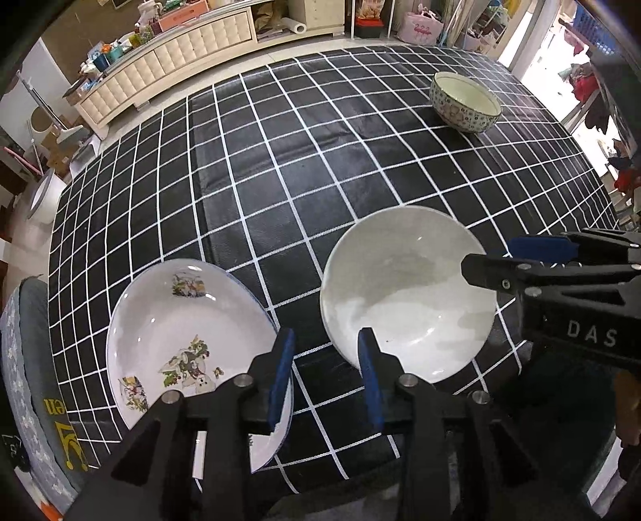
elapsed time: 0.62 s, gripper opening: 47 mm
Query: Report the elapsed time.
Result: 0.62 s
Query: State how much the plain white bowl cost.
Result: The photo doesn't show what the bowl cost, so I can't tell.
Query: Work out how far the white grid seen at x=301, y=160 is from the camera's viewpoint.
Result: 24.7 cm
Query: Compute the depth of the surface at x=443, y=402 in camera coordinates.
Result: 6.6 cm
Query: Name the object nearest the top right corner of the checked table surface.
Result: It is a small patterned bowl with a greenish rim.
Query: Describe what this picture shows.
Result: Black gripper jaws with blue tips reach over a table with a black and white grid covering, which holds a floral plate, a plain white bowl and a small patterned bowl, in a cluttered room.
